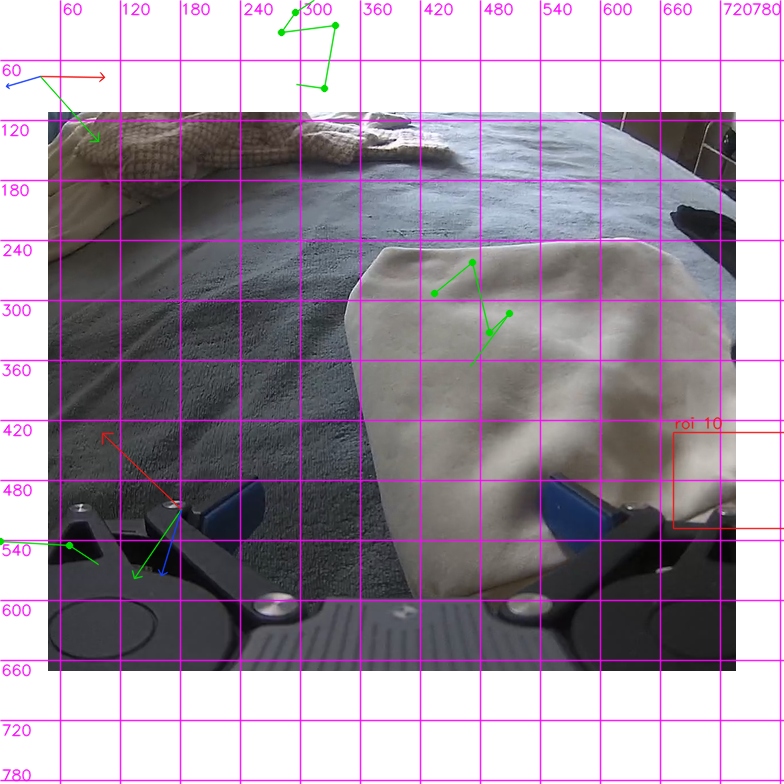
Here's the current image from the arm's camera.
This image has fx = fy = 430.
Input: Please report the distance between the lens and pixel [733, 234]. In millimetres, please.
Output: 428 millimetres.
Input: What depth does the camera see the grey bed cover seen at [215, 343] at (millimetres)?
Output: 273 millimetres.
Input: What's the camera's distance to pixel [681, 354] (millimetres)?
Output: 217 millimetres.
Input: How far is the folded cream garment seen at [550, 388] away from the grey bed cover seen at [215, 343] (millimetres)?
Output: 214 millimetres.
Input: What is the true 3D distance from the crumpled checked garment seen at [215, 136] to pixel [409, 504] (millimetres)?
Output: 560 millimetres.
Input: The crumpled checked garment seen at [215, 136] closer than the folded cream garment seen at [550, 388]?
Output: No.
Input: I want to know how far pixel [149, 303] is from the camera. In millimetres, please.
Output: 301 millimetres.
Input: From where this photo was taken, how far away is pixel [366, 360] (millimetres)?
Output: 214 millimetres.
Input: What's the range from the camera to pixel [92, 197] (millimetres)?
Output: 404 millimetres.
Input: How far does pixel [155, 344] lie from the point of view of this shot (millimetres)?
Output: 268 millimetres.
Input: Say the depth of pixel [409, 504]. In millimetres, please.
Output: 166 millimetres.
